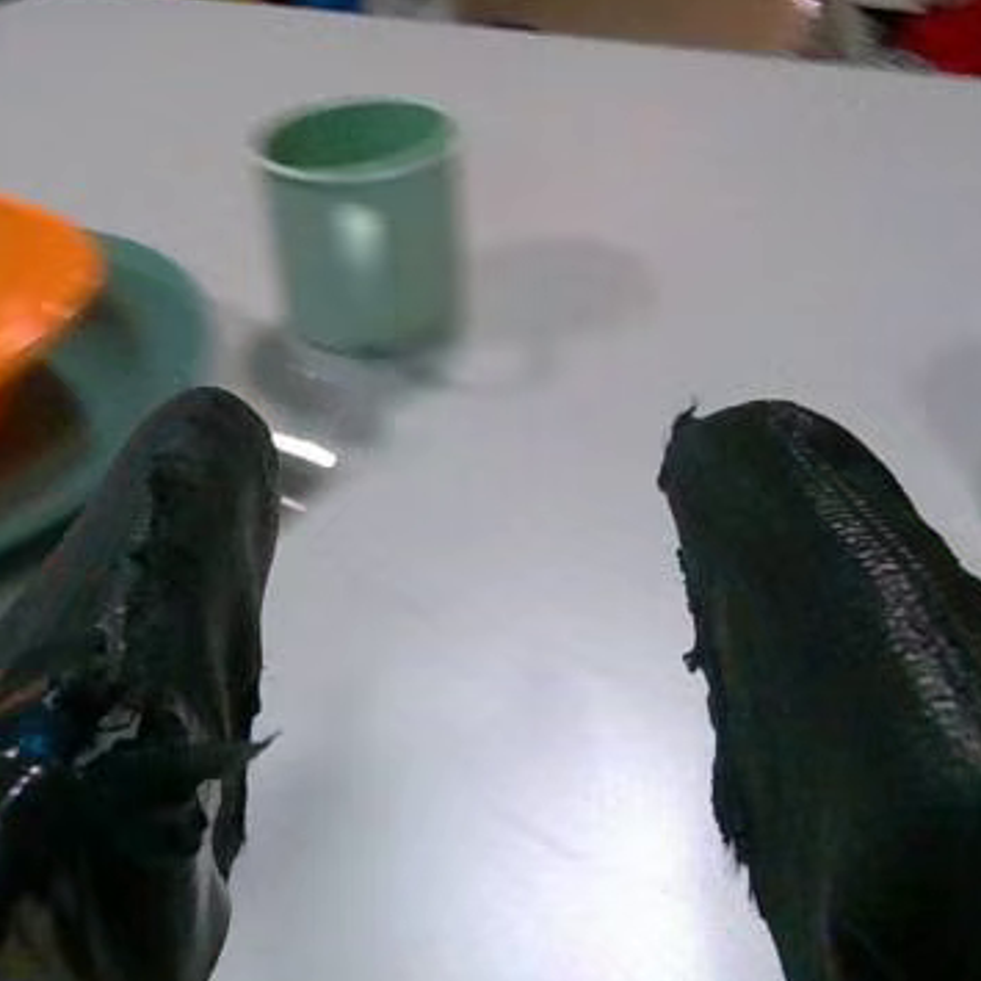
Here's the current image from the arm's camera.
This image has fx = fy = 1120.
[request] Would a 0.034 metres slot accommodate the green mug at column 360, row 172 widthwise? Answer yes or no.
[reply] no
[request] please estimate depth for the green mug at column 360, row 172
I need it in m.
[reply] 0.39 metres
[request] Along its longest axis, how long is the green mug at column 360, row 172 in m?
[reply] 0.10 metres
